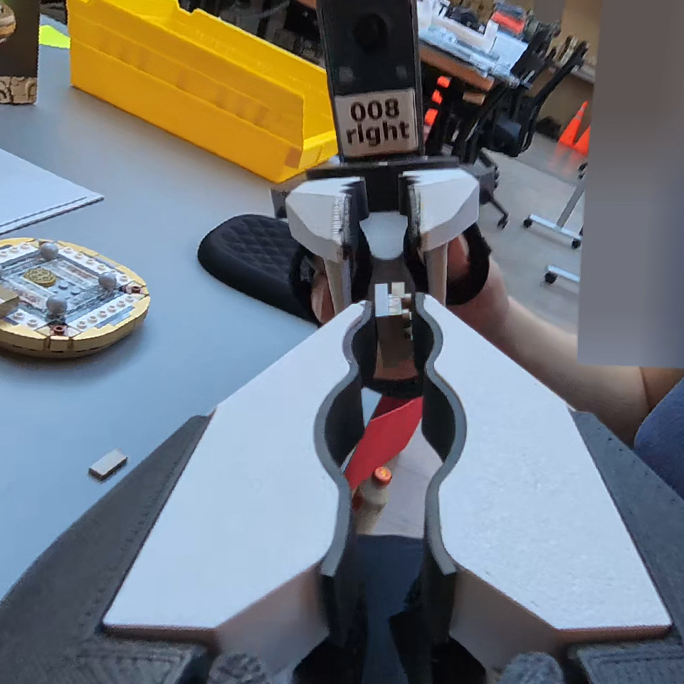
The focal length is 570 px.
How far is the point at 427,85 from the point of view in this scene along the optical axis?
1.779 metres

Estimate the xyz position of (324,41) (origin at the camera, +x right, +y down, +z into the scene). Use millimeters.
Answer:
(-6, -138, 270)

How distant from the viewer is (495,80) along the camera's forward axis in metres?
1.743

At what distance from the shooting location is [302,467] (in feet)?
0.282

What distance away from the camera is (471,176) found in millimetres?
210

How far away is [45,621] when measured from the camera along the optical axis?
68 millimetres

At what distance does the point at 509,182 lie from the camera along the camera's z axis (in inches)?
184.89

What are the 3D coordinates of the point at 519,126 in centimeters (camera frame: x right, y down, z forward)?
(105.5, -125.5, 327.7)

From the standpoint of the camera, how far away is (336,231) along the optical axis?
0.541 feet

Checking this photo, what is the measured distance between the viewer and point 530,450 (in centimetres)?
8.5

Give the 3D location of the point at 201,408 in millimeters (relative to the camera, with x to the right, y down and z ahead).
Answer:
(-76, 38, 332)

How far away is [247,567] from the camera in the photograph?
0.072 m
